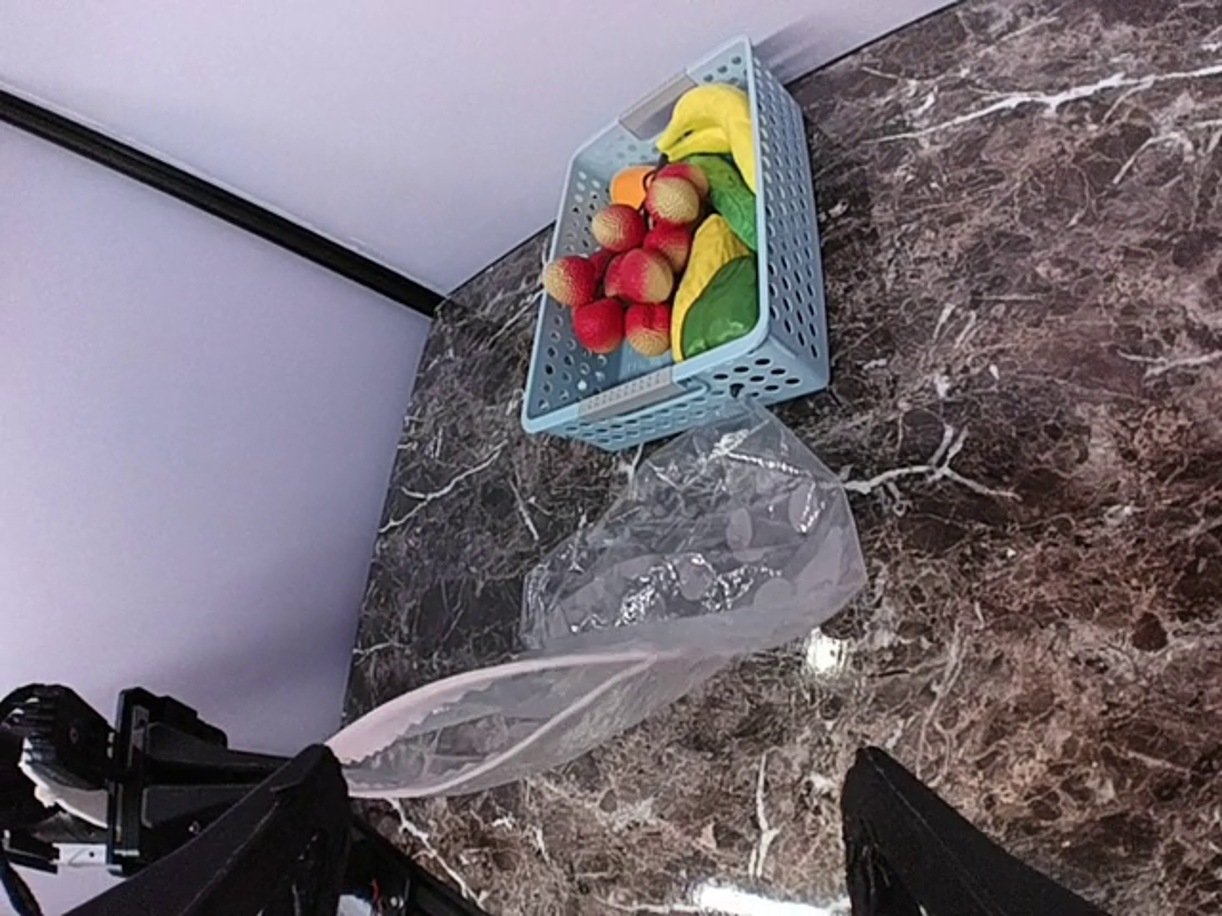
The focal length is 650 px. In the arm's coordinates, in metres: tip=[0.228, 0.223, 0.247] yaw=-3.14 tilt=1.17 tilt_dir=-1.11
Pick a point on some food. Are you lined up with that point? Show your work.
Food: pixel (646, 323)
Spot straight below the gripper: (984, 758)
Offset right in the picture ≈ -0.143 m
Offset up in the picture ≈ 0.301 m
Picture right, in the arm's axes = (cos(yaw), sin(yaw)) = (cos(-3.14), sin(-3.14)) = (-1.000, -0.002)
Picture up, in the arm's axes = (-sin(yaw), cos(yaw)) = (0.002, -1.000)
Move = offset right * picture right + offset up * picture up = -0.143 * (-1.000, -0.002) + 0.301 * (0.002, -1.000) = (0.144, -0.301) m
New position = tip + move = (0.228, 0.223) + (0.144, -0.301) = (0.372, -0.078) m
Distance to move = sqrt(0.144^2 + (-0.301)^2) = 0.334 m
Lined up (within 0.02 m)? 0.334 >= 0.02, so no
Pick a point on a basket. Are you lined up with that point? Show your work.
Basket: pixel (625, 399)
Spot straight below the gripper: (984, 758)
Offset right in the picture ≈ -0.139 m
Offset up in the picture ≈ 0.220 m
Picture right, in the arm's axes = (cos(yaw), sin(yaw)) = (cos(-3.14), sin(-3.14)) = (-1.000, -0.002)
Picture up, in the arm's axes = (-sin(yaw), cos(yaw)) = (0.002, -1.000)
Move = offset right * picture right + offset up * picture up = -0.139 * (-1.000, -0.002) + 0.220 * (0.002, -1.000) = (0.139, -0.220) m
New position = tip + move = (0.228, 0.223) + (0.139, -0.220) = (0.367, 0.003) m
Distance to move = sqrt(0.139^2 + (-0.220)^2) = 0.260 m
Lined up (within 0.02 m)? 0.260 >= 0.02, so no
